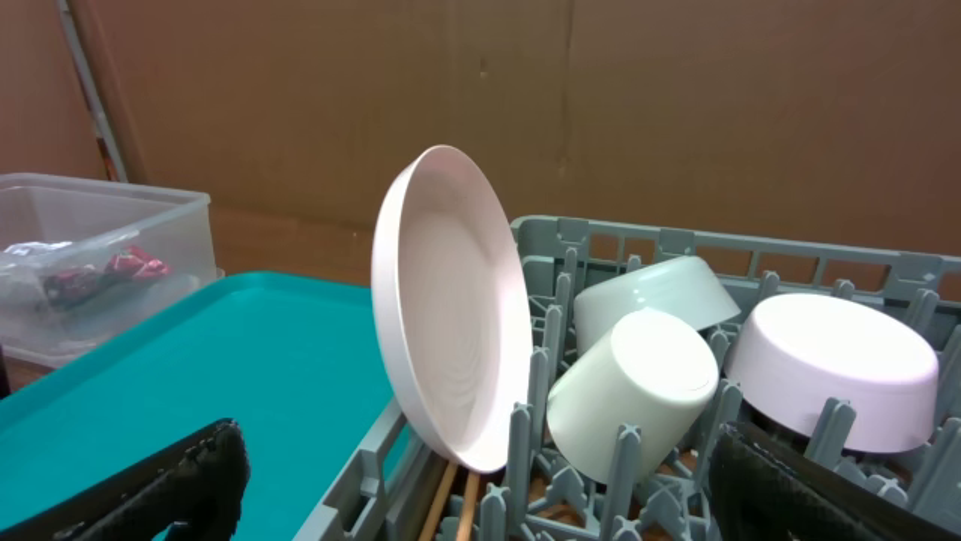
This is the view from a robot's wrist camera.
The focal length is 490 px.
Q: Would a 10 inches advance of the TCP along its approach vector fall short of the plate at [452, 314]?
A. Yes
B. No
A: B
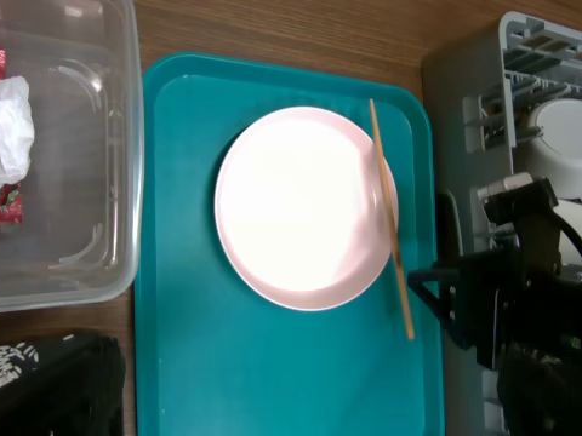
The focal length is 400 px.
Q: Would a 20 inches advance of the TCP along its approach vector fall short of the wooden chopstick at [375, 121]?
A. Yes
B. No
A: B
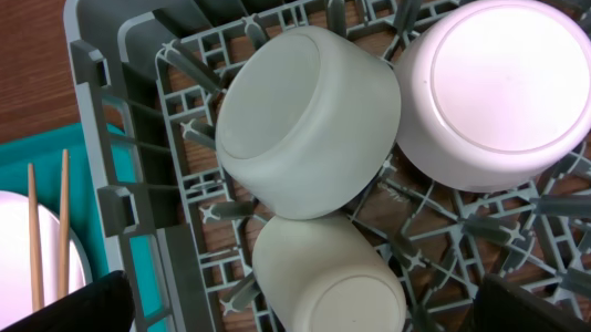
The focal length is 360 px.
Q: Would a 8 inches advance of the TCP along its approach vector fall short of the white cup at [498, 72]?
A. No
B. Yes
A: A
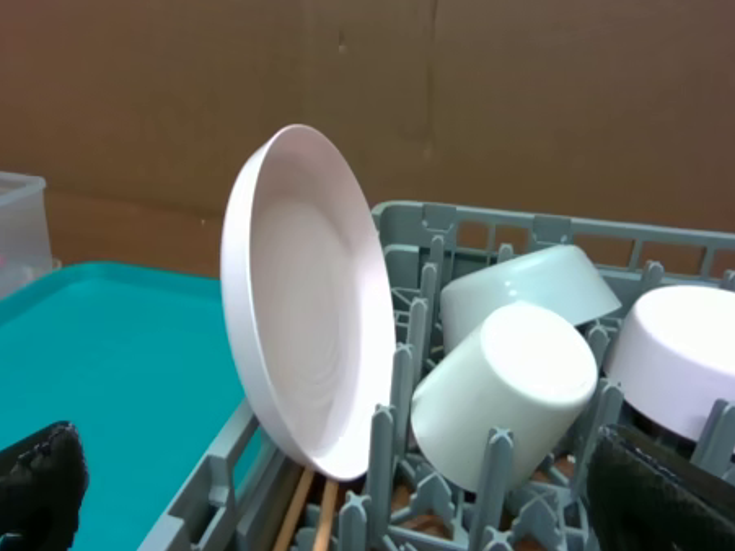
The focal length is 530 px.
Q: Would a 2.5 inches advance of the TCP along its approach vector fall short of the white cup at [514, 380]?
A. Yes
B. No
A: A
